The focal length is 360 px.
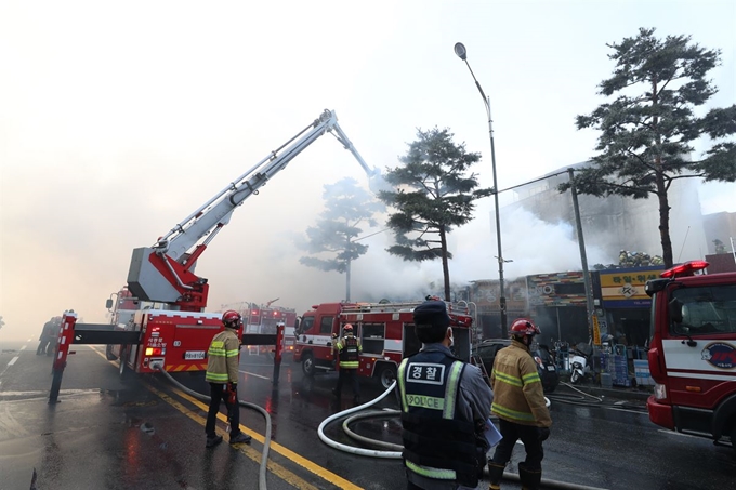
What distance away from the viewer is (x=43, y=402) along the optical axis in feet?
22.0

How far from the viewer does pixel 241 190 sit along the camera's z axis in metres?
10.2

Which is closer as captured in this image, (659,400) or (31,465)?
(31,465)

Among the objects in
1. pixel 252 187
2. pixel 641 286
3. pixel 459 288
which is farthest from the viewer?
pixel 459 288

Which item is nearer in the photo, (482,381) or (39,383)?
(482,381)

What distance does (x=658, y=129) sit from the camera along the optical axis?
1152 centimetres

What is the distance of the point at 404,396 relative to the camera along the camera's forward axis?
6.95 feet

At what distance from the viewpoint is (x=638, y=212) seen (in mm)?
31719

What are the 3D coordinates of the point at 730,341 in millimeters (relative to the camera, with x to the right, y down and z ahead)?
(4454, 1185, 4375)

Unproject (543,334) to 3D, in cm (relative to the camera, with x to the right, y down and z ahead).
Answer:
(910, 465, 1841)

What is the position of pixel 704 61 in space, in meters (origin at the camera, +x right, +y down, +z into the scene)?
(10.92, -5.98, 11.55)

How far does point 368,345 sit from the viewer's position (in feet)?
33.1

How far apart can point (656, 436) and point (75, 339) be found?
10.5 m

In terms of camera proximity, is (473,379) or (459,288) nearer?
(473,379)

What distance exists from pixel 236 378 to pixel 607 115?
14.4m

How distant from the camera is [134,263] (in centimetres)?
807

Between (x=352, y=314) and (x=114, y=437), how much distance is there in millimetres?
6577

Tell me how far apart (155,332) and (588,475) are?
7.59m

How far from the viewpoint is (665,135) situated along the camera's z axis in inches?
460

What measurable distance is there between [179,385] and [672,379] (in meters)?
8.09

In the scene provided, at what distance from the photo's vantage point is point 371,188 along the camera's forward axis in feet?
71.3

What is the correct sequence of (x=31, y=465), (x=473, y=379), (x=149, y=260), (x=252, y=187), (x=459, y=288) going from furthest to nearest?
(x=459, y=288) > (x=252, y=187) > (x=149, y=260) > (x=31, y=465) > (x=473, y=379)

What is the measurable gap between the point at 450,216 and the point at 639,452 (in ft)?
36.1
